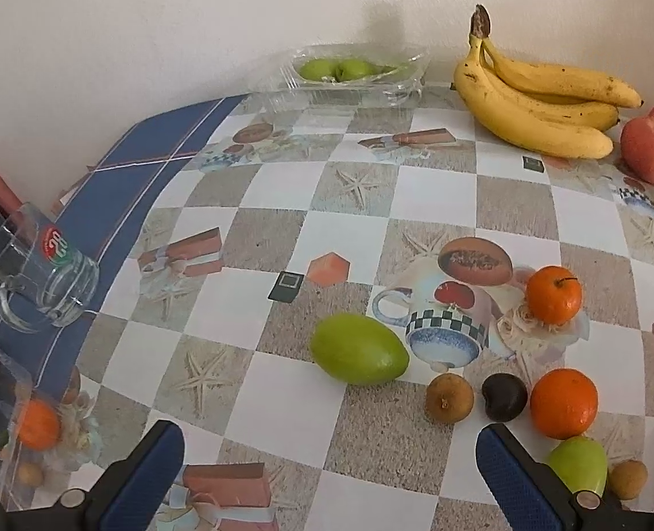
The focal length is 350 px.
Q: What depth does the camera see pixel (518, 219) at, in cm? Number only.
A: 24.2
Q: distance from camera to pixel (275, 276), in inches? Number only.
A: 10.2
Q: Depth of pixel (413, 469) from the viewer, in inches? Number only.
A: 6.4
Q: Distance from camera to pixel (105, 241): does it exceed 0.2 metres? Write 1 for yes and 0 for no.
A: 1
